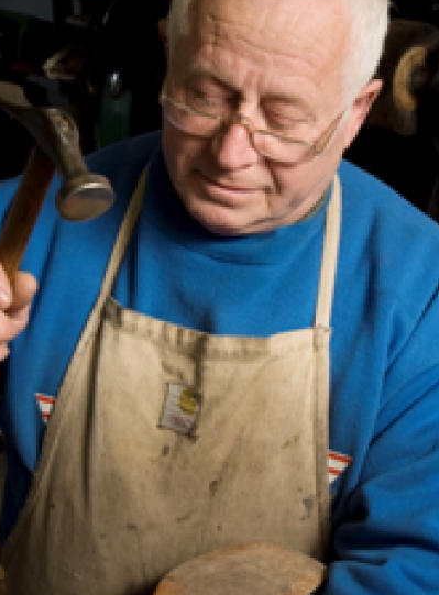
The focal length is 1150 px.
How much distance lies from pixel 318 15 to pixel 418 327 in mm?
330

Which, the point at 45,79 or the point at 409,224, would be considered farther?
the point at 45,79

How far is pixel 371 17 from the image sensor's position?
1112 millimetres

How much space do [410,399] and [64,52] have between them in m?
1.89

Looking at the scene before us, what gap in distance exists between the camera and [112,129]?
8.74 feet

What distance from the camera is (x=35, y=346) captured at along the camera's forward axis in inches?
49.0

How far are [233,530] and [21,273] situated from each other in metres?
0.38

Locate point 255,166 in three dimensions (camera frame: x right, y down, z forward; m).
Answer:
(0.03, -0.12, 1.10)

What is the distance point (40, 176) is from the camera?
95 centimetres

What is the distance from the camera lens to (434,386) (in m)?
1.17

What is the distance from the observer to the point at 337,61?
42.7 inches

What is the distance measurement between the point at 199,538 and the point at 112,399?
0.56 feet

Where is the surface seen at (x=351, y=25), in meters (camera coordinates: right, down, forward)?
(0.12, -0.25, 1.09)

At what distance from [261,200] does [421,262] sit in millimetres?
192

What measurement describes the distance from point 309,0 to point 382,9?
10 cm

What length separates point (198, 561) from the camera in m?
1.14

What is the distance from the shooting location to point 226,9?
1057mm

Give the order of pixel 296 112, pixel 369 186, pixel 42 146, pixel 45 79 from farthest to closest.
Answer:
pixel 45 79 → pixel 369 186 → pixel 296 112 → pixel 42 146

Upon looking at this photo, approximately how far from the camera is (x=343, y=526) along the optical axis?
45.6 inches

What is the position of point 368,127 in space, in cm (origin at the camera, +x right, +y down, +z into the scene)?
(28, -32, 222)

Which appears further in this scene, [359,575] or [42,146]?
[359,575]

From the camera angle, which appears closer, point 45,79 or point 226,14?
point 226,14

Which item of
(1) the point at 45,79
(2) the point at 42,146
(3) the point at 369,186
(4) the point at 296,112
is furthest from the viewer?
(1) the point at 45,79
